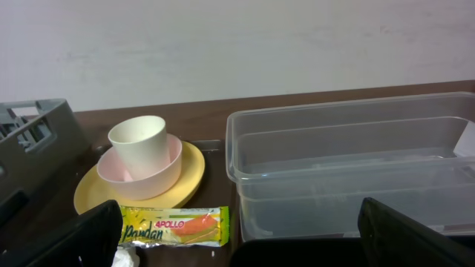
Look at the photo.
If something struck the pink bowl @ (145, 188) on its left as seen in the photo, would the pink bowl @ (145, 188) move toward the middle or the edge of the frame?
the middle

Looking at a transparency of this image from its reverse side, is the green-and-orange snack wrapper @ (154, 226) to the left or right?
right

Would the test x > width / 2 evaluate to true for the pink bowl @ (145, 188)?
no

